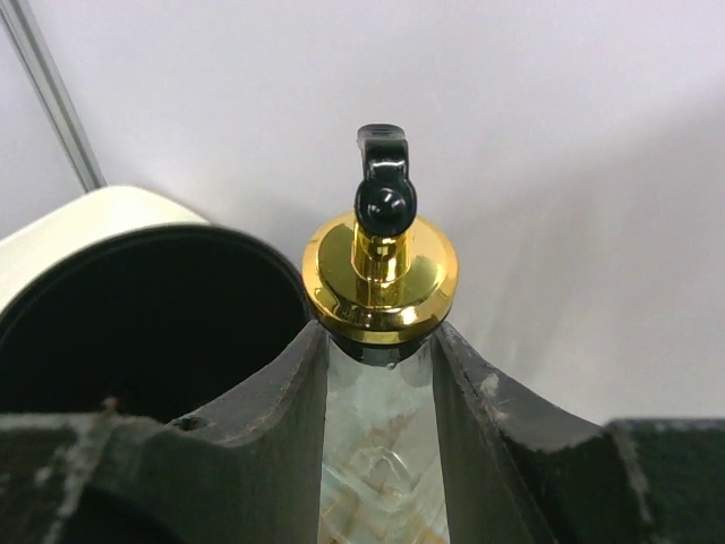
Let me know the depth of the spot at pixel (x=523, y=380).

~0.564 m

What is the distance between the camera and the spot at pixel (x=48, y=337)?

~0.401 m

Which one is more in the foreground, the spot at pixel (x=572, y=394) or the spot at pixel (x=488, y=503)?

The spot at pixel (x=488, y=503)

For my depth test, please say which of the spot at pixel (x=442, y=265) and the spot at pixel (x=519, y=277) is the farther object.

The spot at pixel (x=519, y=277)

